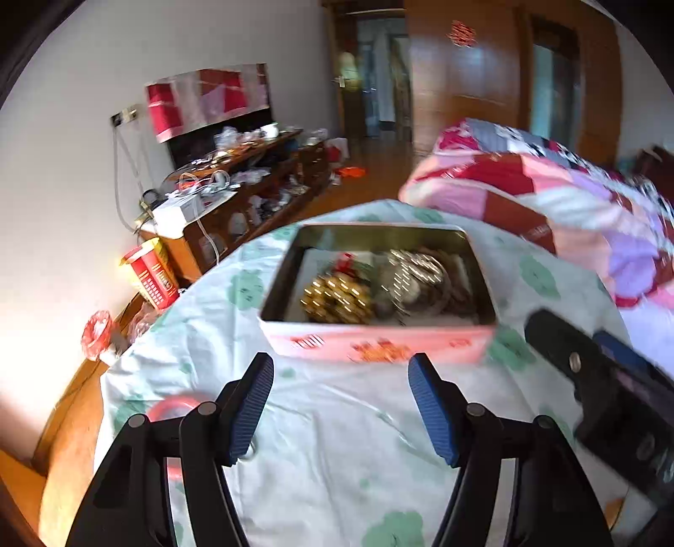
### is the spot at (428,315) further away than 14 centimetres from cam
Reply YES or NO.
YES

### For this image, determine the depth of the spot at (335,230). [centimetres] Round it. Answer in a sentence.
The z-distance from the camera to the spot at (335,230) is 30 centimetres.

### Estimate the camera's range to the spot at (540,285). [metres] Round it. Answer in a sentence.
The spot at (540,285) has a depth from the camera of 0.24 metres.

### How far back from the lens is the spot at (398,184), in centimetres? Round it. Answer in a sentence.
From where the picture was taken, the spot at (398,184) is about 202 centimetres away.

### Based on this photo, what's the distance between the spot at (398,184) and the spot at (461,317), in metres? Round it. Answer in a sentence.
The vector from the spot at (398,184) to the spot at (461,317) has a length of 2.04 metres.

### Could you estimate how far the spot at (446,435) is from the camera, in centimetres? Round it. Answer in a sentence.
From the viewpoint of this photo, the spot at (446,435) is 7 centimetres away.

